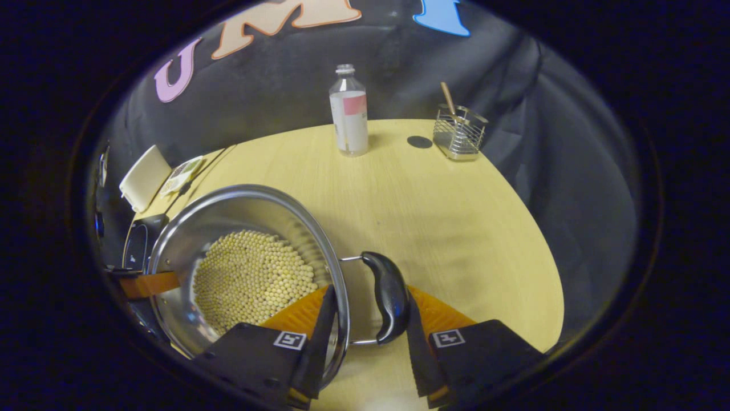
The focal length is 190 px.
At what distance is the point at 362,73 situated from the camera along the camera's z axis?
12.62 inches

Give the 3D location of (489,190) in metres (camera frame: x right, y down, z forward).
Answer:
(0.211, -0.037, 0.260)

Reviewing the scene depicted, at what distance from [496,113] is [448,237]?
549 mm

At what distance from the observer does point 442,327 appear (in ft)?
0.239

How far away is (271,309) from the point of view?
6.01 inches

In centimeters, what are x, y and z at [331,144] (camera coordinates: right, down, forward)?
(-7.4, -16.0, 36.7)

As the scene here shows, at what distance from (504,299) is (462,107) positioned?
40.7 centimetres

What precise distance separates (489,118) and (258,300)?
0.751 metres

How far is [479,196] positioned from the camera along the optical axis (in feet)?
0.834

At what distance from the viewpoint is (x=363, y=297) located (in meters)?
0.171

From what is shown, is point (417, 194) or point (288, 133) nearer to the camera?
point (417, 194)

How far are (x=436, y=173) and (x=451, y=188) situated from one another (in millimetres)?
43

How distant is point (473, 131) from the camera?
0.276m

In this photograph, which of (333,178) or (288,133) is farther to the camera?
(288,133)

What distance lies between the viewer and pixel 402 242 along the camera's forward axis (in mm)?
212

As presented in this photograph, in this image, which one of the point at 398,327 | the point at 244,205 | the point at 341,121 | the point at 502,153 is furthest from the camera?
the point at 502,153

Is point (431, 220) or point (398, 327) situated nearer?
point (398, 327)

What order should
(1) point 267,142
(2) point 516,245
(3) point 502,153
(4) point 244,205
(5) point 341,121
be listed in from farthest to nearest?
1. (3) point 502,153
2. (1) point 267,142
3. (5) point 341,121
4. (2) point 516,245
5. (4) point 244,205

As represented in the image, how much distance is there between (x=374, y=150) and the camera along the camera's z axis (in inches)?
13.52

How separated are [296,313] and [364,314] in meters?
0.093

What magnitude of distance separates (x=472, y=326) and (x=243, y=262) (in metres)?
0.247

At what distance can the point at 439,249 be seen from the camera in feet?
0.661

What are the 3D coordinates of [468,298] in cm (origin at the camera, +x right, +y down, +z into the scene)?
(11.4, 11.2, 15.7)
